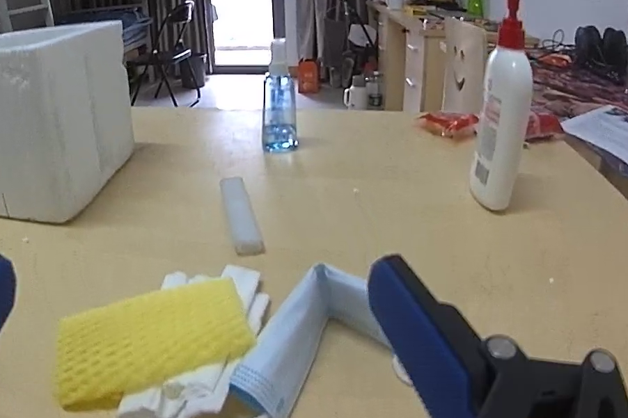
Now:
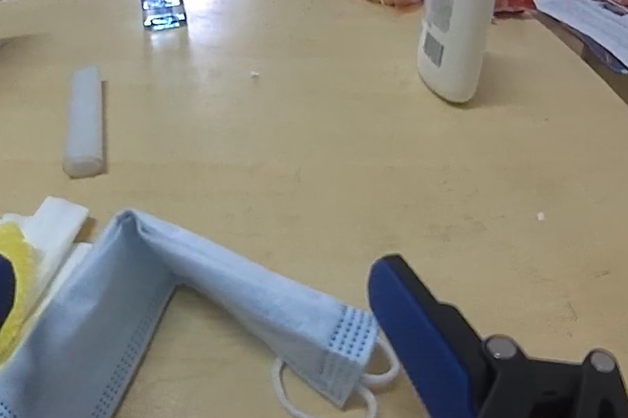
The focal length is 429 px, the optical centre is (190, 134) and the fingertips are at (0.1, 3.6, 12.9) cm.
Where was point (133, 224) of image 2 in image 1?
[322, 271]
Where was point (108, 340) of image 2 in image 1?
[304, 342]
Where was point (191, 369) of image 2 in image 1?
[344, 365]
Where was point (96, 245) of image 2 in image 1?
[303, 283]
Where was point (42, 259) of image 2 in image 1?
[242, 301]
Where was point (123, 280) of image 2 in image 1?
[314, 305]
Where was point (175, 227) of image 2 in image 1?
[347, 274]
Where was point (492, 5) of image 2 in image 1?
[524, 140]
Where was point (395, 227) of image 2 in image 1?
[455, 291]
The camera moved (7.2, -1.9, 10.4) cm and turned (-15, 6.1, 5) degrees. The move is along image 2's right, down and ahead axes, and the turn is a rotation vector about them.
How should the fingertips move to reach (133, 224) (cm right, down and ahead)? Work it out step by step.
In image 1: (322, 271)
Lens distortion: too large to triangulate
Depth by eye ≈ 13.8 cm
Right of the camera = (x - centre x) · depth / focal length = (133 - 190) · 13.8 / 429 = -1.8 cm
Down from the camera = (y - centre y) · depth / focal length = (224 - 134) · 13.8 / 429 = 2.9 cm
From the fingertips = (right, down, depth) - fingertips = (-1.8, 2.9, 13.8) - (0.1, 3.6, 12.9) = (-1.9, -0.7, 0.9) cm
Would closing now pinch that exact spot? maybe
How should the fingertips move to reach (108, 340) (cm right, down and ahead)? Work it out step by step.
In image 1: (304, 342)
Lens distortion: too large to triangulate
Depth by eye ≈ 12.6 cm
Right of the camera ≈ -2.7 cm
Down from the camera ≈ 6.7 cm
From the fingertips = (right, down, depth) - fingertips = (-2.7, 6.7, 12.6) - (0.1, 3.6, 12.9) = (-2.8, 3.1, -0.3) cm
Would closing now pinch that exact spot? no
